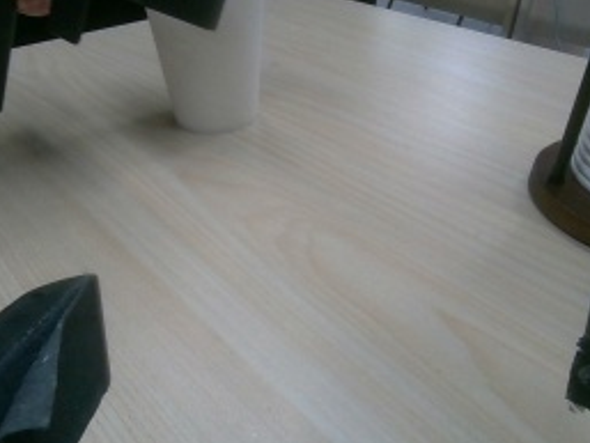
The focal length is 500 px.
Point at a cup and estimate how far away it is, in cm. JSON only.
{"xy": [207, 58], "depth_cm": 27.7}
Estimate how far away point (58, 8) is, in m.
0.249
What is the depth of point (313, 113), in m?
0.330
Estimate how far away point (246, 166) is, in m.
0.276
